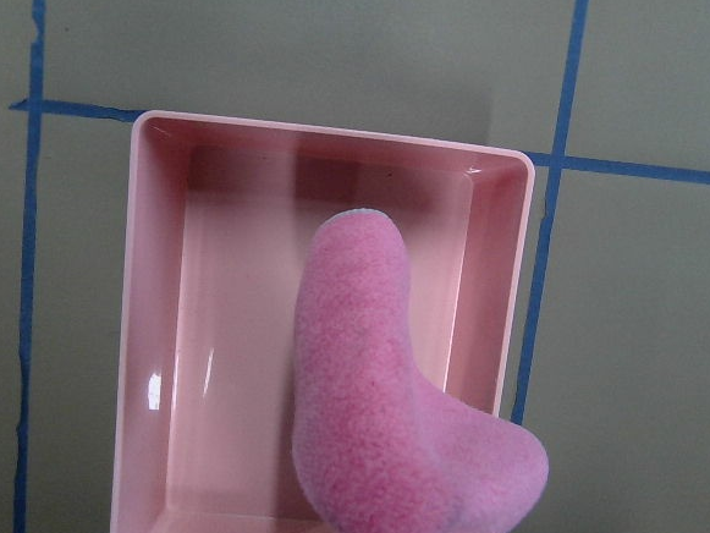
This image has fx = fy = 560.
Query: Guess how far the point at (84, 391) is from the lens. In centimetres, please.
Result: 45.5 centimetres
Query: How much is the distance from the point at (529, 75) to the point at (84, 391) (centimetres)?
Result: 43.5 centimetres
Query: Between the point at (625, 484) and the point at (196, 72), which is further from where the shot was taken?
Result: The point at (625, 484)
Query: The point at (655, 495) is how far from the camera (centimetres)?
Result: 49.6 centimetres
